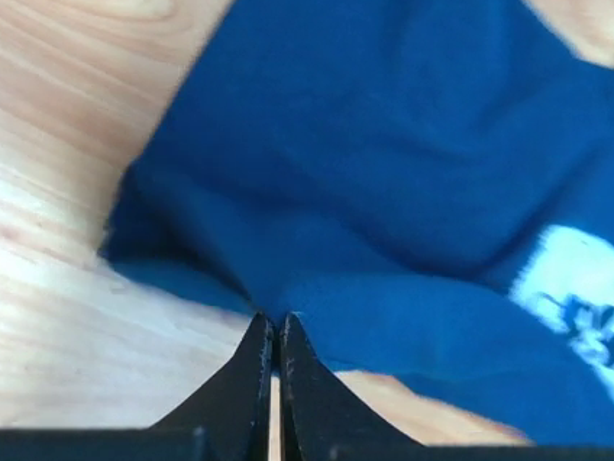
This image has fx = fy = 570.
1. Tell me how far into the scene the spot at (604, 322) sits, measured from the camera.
44.5 centimetres
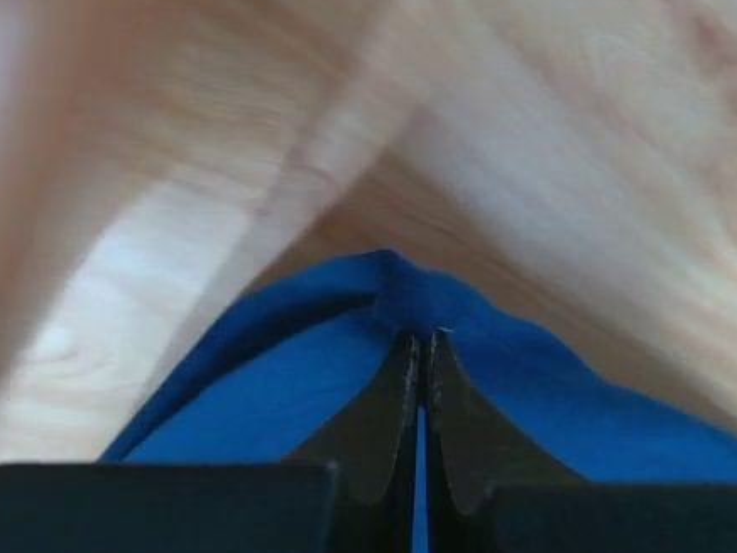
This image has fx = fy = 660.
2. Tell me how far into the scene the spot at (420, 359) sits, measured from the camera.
12.7 centimetres
